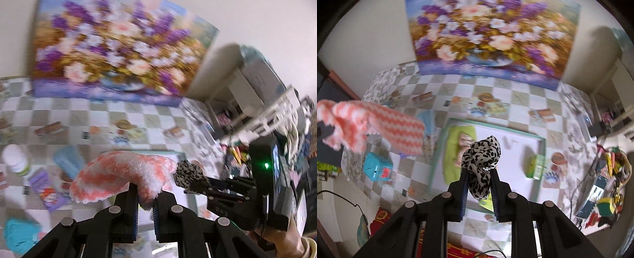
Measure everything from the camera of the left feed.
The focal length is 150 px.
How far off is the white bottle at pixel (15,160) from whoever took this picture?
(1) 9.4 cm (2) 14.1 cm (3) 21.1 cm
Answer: (3) 21.1 cm
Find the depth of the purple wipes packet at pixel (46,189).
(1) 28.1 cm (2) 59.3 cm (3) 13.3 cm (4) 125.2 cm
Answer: (1) 28.1 cm
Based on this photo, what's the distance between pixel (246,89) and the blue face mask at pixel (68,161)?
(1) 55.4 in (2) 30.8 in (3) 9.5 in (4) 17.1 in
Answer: (2) 30.8 in
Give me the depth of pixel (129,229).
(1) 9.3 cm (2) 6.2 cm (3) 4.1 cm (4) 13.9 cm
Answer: (2) 6.2 cm
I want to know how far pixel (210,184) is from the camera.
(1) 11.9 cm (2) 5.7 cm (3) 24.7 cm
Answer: (3) 24.7 cm
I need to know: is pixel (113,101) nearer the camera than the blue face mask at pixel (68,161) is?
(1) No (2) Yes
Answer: (1) No
